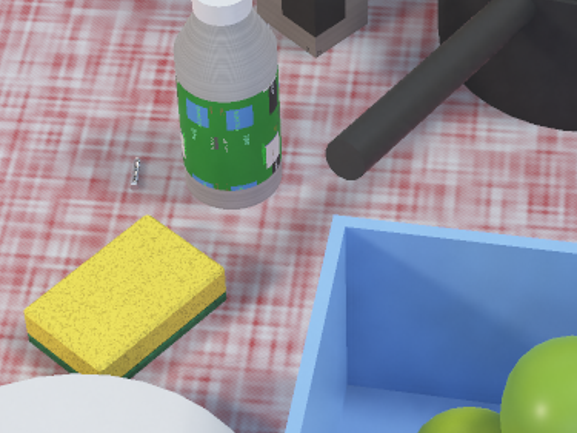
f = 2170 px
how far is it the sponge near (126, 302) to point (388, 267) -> roughly 15.2 centimeters
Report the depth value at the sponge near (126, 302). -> roughly 108.6 centimeters
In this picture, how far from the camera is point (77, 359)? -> roughly 107.0 centimeters
